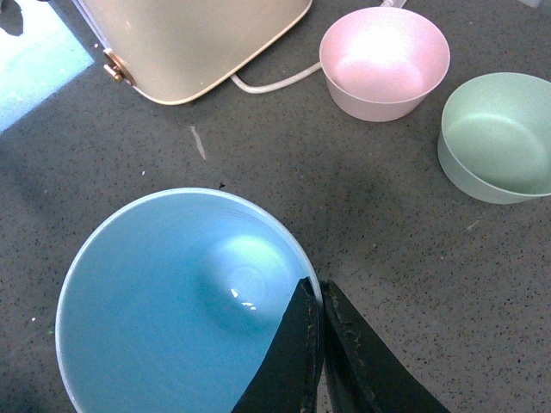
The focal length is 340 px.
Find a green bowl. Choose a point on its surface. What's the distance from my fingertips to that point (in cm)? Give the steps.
Where the fingertips would meet: at (302, 287), depth ≈ 10.0 cm
Green bowl: at (495, 142), depth ≈ 30.9 cm
Ahead = object depth − fingertip depth = 30.9 − 10.0 = 20.9 cm
Right of the fingertips ≈ 19.2 cm
Down from the fingertips ≈ -8.5 cm
Total distance = √(ahead² + right² + down²) = √(20.9² + 19.2² + (-8.5)²) = 29.6 cm
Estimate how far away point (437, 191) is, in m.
0.306
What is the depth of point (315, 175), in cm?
32.5
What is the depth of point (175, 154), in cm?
35.0
